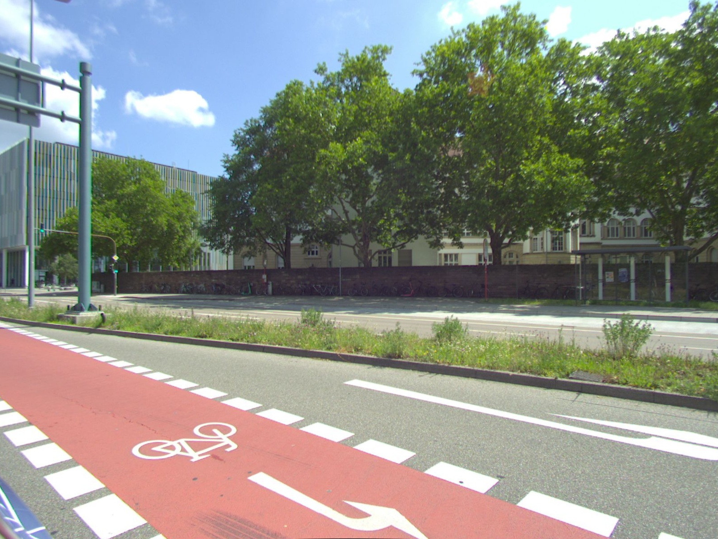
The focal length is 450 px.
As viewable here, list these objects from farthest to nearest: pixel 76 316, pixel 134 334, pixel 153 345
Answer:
pixel 76 316
pixel 134 334
pixel 153 345

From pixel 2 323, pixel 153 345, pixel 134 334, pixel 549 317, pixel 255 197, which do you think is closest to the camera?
pixel 153 345

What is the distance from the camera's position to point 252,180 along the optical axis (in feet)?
112

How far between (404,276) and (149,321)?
2343 cm

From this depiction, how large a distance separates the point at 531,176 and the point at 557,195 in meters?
1.61

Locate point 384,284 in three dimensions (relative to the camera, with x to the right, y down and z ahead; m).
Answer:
(1.92, 1.09, 33.69)

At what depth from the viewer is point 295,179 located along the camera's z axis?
3138cm

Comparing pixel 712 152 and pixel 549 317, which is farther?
pixel 712 152

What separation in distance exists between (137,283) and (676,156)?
161ft

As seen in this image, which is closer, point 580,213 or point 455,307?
point 455,307

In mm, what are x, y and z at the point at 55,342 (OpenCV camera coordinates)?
(-6753, 1589, 9913)

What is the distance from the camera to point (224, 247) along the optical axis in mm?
37681

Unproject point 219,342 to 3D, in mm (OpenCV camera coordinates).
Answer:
(-2762, 1395, 8829)

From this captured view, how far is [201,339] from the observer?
930 cm

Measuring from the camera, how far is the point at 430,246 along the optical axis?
38900mm

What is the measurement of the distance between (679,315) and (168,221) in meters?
49.9

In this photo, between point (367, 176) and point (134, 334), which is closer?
point (134, 334)

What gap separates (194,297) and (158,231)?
1288 centimetres

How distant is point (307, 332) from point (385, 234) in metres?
32.0

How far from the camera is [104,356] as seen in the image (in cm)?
812

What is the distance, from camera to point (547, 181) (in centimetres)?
2342

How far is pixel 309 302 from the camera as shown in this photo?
97.4 feet

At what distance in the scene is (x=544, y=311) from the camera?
18994mm
